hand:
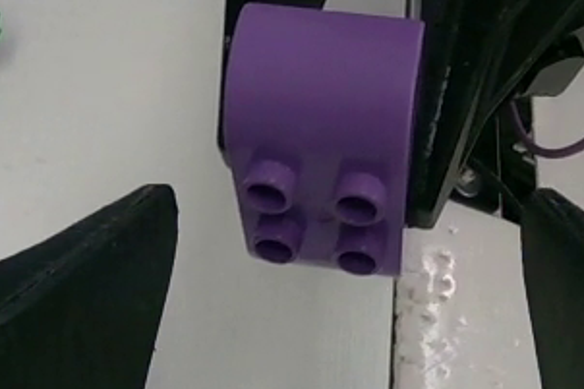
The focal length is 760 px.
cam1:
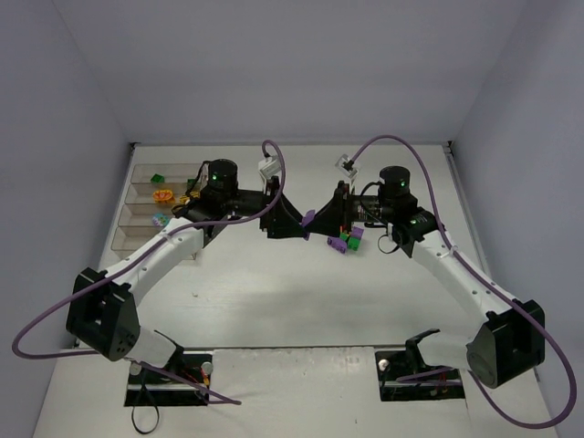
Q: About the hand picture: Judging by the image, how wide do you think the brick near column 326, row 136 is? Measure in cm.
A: About 3.3 centimetres.
